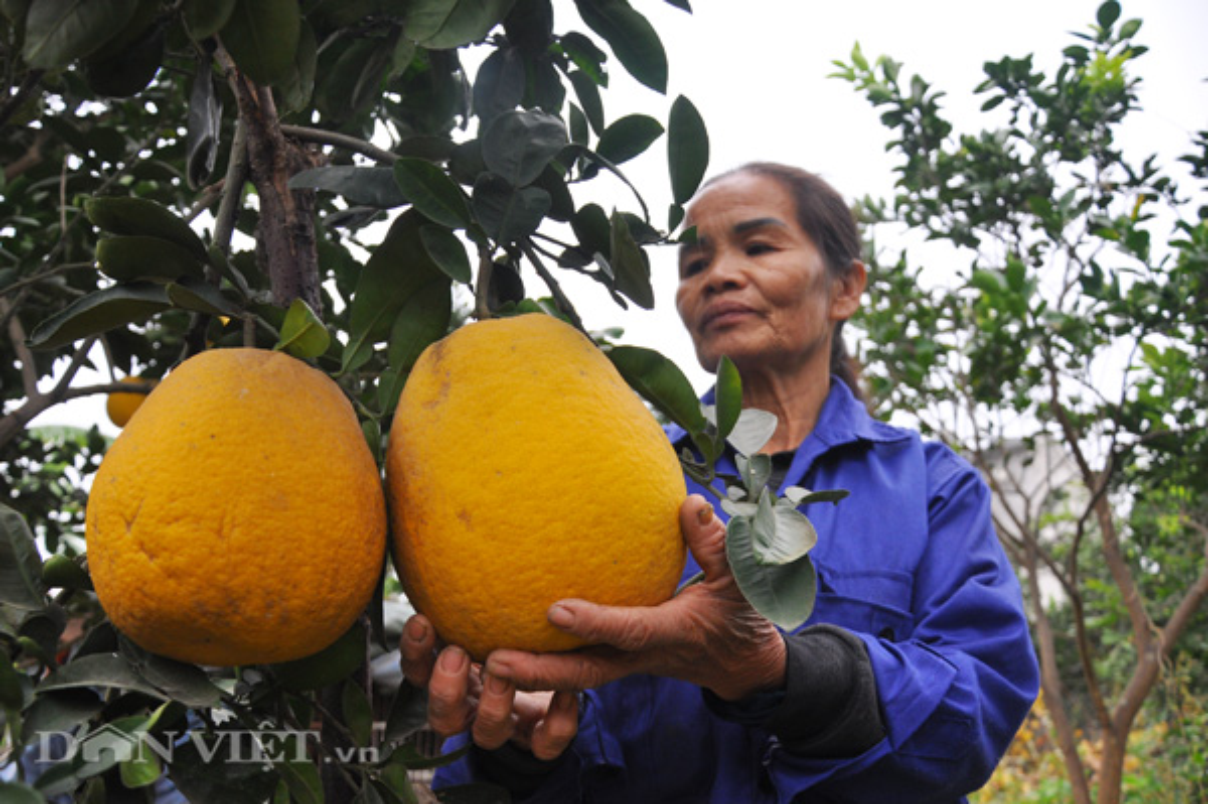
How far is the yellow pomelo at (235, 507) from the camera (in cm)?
71.3
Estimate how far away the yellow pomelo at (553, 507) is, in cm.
76.9
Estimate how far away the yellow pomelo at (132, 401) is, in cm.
197.1
